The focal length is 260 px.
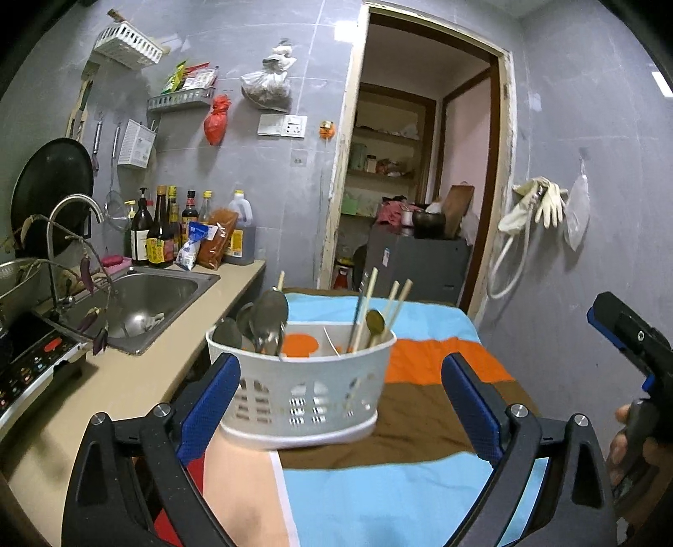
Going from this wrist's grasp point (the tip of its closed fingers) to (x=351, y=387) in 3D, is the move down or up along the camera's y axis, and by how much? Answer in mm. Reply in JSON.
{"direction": "down", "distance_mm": 64}

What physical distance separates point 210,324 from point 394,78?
2.385m

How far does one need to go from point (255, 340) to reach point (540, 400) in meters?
1.049

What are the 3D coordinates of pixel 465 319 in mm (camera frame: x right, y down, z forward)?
(333, 93, 615)

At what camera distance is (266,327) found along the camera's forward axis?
0.224 metres

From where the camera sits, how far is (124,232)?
2.162 ft

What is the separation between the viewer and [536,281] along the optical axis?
0.825 meters

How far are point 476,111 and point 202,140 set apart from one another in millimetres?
1637

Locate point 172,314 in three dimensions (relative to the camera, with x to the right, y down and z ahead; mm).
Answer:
(-339, 62, 448)

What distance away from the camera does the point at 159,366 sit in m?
0.309

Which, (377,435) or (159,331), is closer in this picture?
(377,435)

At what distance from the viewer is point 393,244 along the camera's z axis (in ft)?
4.454

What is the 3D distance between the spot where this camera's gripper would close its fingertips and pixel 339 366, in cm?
9.5

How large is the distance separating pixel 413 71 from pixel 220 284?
2315 millimetres

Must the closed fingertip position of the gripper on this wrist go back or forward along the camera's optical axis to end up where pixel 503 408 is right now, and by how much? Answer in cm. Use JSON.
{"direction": "back", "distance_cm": 6.5}

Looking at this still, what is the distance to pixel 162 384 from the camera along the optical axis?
27.8cm

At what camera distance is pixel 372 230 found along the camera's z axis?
5.680ft

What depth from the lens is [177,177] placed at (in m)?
0.801

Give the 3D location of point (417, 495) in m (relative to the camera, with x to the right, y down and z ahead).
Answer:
(0.079, 0.211, 0.185)

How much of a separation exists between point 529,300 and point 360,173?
1.718 m

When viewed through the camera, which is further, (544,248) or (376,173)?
(376,173)

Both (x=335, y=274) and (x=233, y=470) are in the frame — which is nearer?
(x=233, y=470)

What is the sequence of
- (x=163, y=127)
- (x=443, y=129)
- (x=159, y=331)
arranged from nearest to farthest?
(x=159, y=331) → (x=163, y=127) → (x=443, y=129)

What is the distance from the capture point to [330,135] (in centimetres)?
79.8

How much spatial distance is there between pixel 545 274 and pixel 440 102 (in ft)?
6.112

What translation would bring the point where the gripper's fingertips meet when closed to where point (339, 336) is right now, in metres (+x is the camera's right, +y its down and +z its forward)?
(0.002, 0.025, 0.157)

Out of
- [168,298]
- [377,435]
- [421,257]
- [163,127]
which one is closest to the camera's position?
[377,435]
